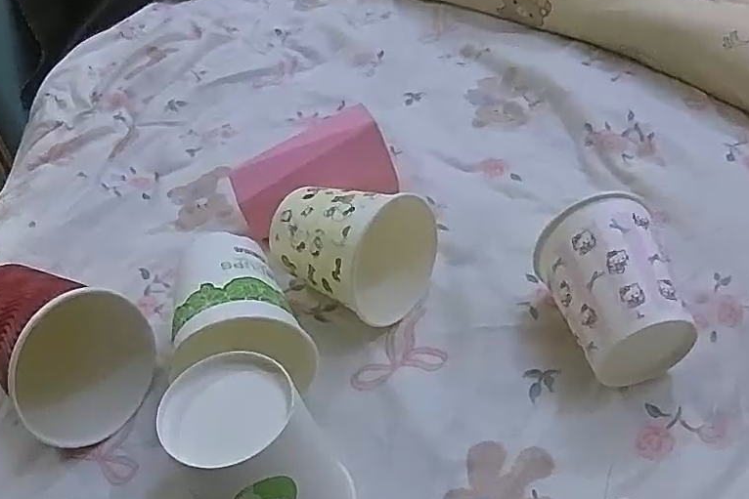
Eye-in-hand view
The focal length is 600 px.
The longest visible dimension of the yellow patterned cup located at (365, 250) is 8.9 centimetres.
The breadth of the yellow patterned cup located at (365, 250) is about 5.9 centimetres.
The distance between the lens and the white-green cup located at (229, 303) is 26.6 centimetres.
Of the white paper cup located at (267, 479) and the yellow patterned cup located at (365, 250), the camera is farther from the yellow patterned cup.
